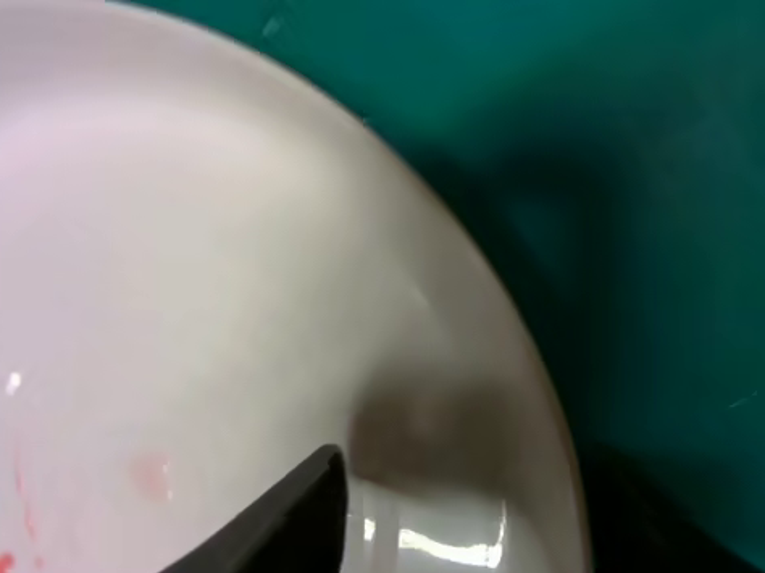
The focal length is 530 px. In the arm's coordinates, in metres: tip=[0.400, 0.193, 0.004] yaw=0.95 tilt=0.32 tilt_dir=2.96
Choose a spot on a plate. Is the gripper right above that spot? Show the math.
Plate: at (231, 307)
Spot straight below the gripper: (463, 470)
Gap right in the image ~ -0.050 m
Gap up in the image ~ 0.028 m
Image right, in the arm's axes = (cos(yaw), sin(yaw)) = (cos(0.95), sin(0.95)) = (0.582, 0.813)
Image up, in the arm's axes = (-sin(yaw), cos(yaw)) = (-0.813, 0.582)
Move = gap right * image right + gap up * image up = -0.050 * (0.582, 0.813) + 0.028 * (-0.813, 0.582) = (-0.052, -0.024) m
New position = tip + move = (0.400, 0.193) + (-0.052, -0.024) = (0.348, 0.169) m
Length of the move = sqrt((-0.052)**2 + (-0.024)**2) = 0.057 m
Lined up (within 0.02 m)? 0.057 >= 0.02, so no
